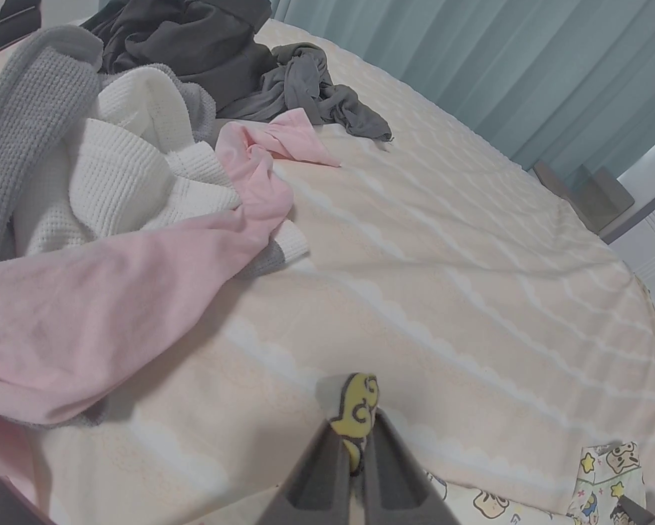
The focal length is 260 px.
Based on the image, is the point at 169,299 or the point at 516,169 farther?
the point at 516,169

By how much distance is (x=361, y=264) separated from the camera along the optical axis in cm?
21.8

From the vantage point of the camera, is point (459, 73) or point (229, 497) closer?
point (229, 497)

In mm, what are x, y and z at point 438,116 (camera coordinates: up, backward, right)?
(421, -640, 308)

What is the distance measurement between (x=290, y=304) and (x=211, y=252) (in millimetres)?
66

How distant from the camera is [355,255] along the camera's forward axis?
0.22 meters

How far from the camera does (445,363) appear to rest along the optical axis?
19.2 centimetres

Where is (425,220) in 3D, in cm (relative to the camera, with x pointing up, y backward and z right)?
(5.2, -29.5, 11.7)

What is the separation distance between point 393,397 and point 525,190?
0.72m

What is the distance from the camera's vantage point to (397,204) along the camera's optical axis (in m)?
0.29

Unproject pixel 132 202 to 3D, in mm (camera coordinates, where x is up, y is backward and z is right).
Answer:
(31, -115, -100)

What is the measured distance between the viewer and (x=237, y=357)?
145 mm

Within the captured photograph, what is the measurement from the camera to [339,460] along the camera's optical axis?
6.1 centimetres

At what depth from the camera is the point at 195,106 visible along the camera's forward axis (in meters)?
0.19

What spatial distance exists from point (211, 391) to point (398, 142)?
437mm

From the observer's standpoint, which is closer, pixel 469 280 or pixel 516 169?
pixel 469 280

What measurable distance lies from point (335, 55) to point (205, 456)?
890mm

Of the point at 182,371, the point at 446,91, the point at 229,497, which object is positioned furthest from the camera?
the point at 446,91

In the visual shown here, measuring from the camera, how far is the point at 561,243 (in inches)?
17.27

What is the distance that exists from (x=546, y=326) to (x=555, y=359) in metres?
0.05

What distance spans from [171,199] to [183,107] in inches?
2.49

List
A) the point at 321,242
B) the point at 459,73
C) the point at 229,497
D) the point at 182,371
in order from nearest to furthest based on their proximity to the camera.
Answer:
the point at 229,497 < the point at 182,371 < the point at 321,242 < the point at 459,73

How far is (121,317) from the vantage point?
0.304 feet
